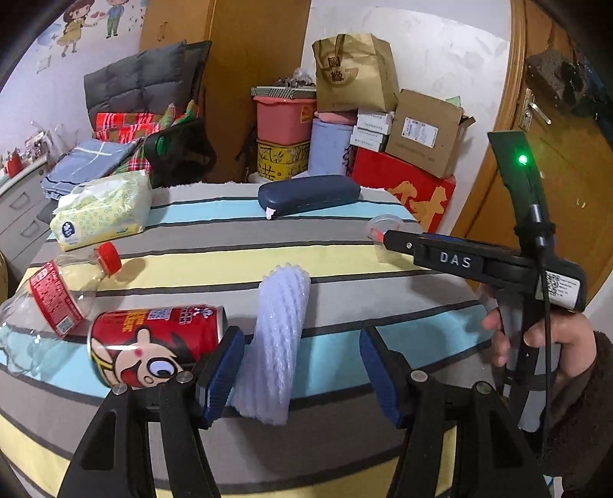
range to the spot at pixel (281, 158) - 90.3 centimetres
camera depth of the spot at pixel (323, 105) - 75.3 centimetres
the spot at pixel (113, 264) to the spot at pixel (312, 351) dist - 18.3 centimetres
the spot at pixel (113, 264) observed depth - 15.6 centimetres
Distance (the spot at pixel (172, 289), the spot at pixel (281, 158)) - 86.6 centimetres
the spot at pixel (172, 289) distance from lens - 17.8 centimetres
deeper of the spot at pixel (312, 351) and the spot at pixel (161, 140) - The spot at pixel (161, 140)
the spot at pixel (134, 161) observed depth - 40.4 centimetres
